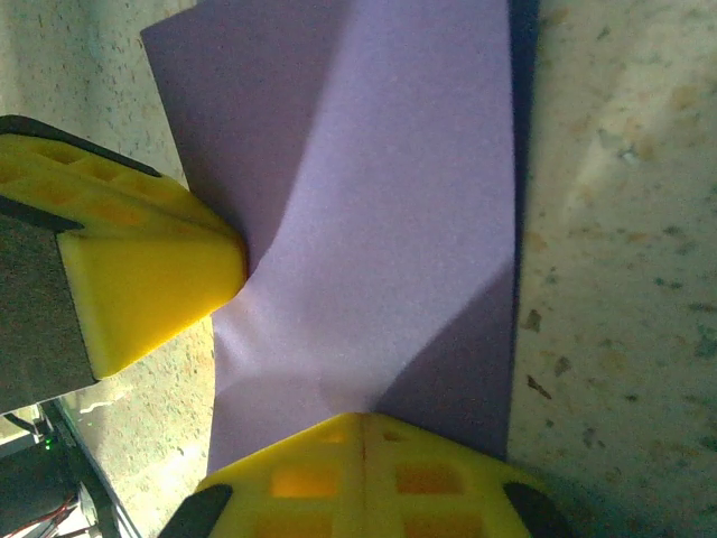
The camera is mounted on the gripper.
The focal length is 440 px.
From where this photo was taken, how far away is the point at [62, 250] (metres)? 0.08 metres
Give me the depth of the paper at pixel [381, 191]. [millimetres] 77 millimetres
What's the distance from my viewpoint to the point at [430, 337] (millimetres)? 76 millimetres
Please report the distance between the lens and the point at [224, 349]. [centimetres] 13 centimetres
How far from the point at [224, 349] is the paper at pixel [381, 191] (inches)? 3 inches
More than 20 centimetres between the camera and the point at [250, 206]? No
